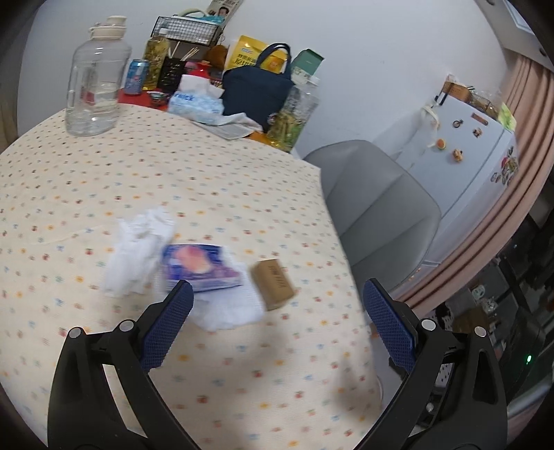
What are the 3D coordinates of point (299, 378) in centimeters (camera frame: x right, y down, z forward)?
(2.2, 15.0, 16.4)

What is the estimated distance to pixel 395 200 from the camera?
0.551 metres

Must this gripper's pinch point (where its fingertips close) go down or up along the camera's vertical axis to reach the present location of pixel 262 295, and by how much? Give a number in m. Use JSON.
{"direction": "down", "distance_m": 0.038}

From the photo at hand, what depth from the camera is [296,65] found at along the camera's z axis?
68.7cm

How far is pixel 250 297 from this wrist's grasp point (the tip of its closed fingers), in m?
0.087

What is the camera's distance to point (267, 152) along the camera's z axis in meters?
0.494

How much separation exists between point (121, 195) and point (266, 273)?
203 mm

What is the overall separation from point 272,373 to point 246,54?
831mm

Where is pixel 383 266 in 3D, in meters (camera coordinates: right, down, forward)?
(0.282, 0.117, 0.502)

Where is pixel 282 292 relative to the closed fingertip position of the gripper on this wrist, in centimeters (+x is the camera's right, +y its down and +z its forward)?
(0.6, 3.2, 6.5)

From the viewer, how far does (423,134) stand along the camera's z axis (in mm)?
889

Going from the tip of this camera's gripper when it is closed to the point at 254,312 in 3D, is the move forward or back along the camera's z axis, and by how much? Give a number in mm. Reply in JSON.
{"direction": "forward", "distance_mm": 63}

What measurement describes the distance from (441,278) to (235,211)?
1.402 meters

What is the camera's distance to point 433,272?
1100mm

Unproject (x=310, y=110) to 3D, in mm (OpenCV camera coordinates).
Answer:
(89, -298, 510)

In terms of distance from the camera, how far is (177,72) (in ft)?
1.843

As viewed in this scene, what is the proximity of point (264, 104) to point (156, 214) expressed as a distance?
482mm

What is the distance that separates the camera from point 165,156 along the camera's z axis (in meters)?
0.310

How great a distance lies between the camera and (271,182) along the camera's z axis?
405 millimetres

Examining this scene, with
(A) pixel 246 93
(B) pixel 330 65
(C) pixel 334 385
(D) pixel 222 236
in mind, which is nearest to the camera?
(C) pixel 334 385

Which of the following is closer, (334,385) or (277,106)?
(334,385)

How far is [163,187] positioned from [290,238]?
195 mm

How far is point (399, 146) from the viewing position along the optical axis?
1020 millimetres

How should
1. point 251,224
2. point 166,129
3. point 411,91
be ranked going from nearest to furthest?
1. point 251,224
2. point 166,129
3. point 411,91

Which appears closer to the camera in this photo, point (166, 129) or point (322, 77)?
point (166, 129)

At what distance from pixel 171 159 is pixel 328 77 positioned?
2.746 feet

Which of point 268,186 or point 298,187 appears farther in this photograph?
point 298,187
